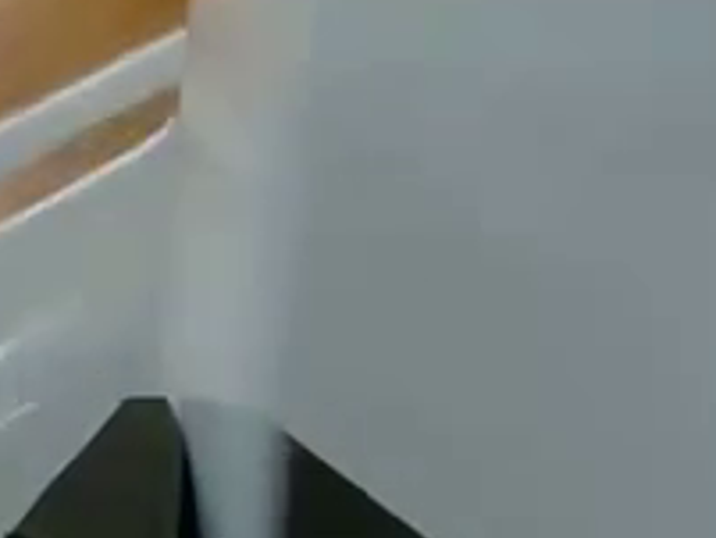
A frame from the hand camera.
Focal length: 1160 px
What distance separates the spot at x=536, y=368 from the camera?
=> 6.1 inches
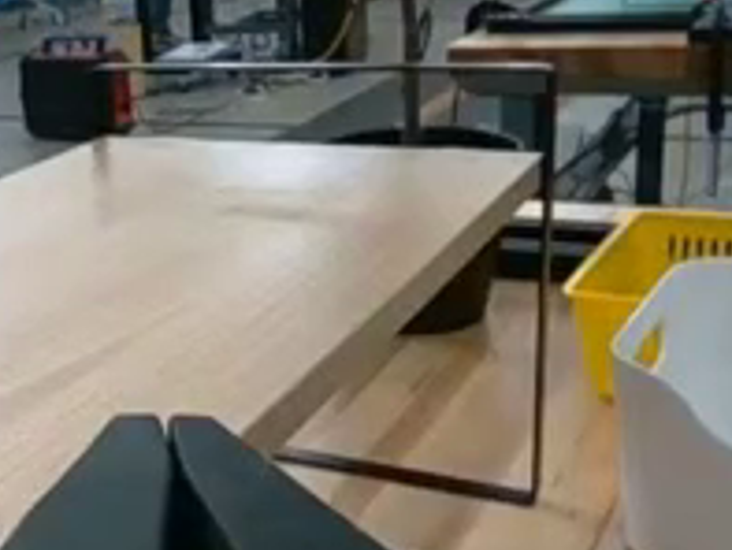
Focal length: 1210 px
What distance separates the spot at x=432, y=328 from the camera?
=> 28.5 inches
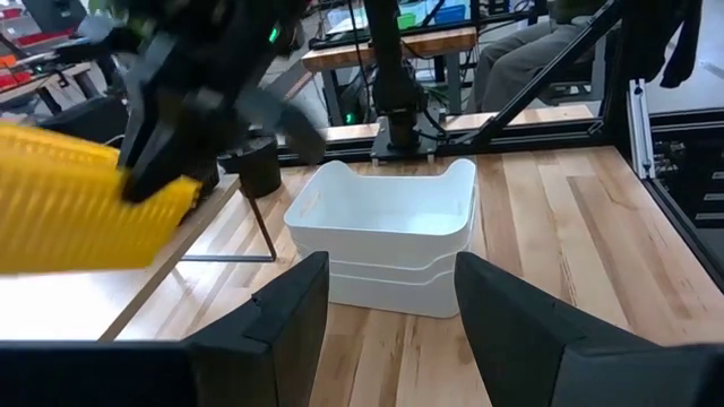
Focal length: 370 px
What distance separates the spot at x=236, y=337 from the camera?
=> 2.3 inches
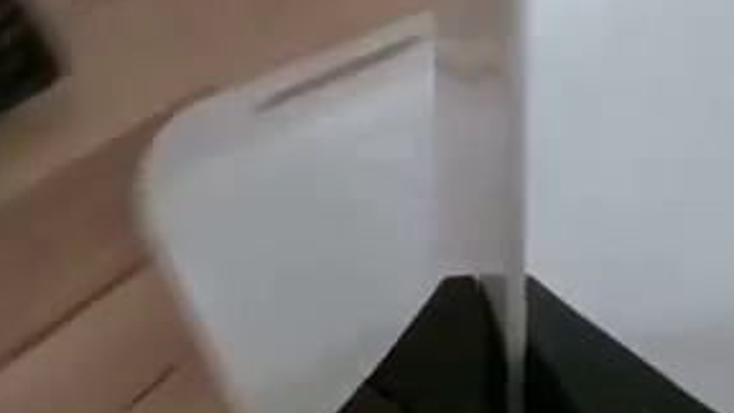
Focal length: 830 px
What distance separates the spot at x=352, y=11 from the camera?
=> 12.5 inches
